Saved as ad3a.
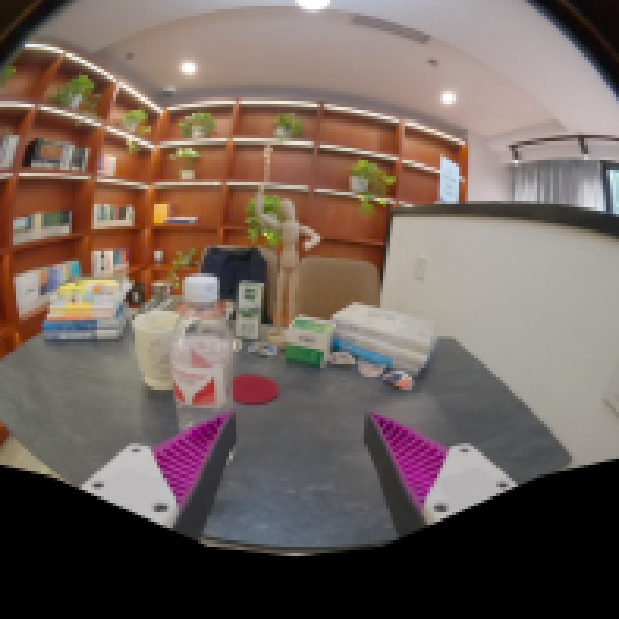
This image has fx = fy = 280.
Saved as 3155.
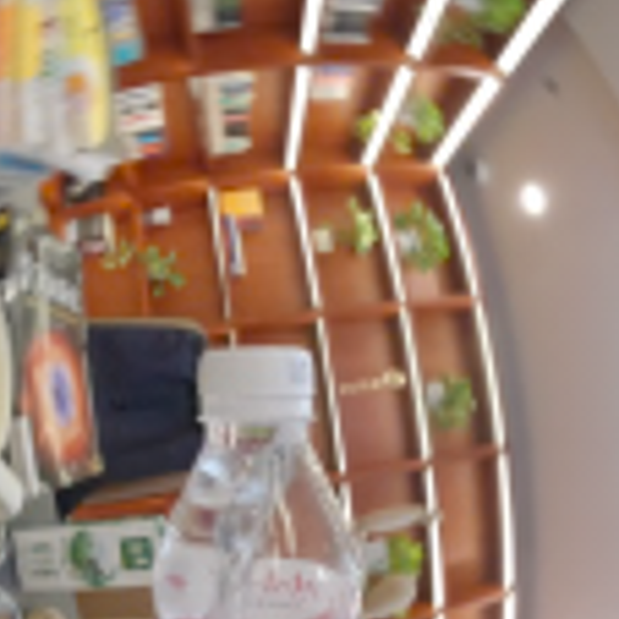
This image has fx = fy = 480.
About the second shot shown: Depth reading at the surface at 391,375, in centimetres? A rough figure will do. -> 242
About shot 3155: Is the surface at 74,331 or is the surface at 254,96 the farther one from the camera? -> surface at 254,96
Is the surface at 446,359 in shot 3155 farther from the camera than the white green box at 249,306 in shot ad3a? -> yes
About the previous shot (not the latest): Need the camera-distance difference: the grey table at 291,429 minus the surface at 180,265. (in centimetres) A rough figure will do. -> -206
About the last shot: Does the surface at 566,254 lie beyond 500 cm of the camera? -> no
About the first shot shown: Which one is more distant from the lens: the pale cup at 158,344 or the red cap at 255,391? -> red cap
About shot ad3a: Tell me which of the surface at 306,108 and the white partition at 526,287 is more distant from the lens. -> surface at 306,108
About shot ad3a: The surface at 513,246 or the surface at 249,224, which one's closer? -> surface at 513,246
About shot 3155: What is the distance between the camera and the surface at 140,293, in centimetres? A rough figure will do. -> 229
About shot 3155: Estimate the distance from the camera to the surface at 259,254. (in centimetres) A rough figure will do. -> 255
